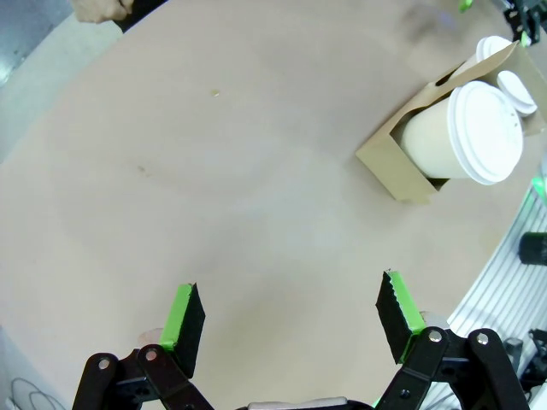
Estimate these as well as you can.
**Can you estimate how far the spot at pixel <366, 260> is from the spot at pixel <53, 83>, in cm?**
158.0 centimeters

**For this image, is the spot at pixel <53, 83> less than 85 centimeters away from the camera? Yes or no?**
No

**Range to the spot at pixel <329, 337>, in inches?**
14.1 inches

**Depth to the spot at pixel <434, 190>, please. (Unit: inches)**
11.5 inches

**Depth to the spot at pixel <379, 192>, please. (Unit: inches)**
14.8 inches

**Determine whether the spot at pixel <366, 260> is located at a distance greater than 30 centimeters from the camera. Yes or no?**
Yes

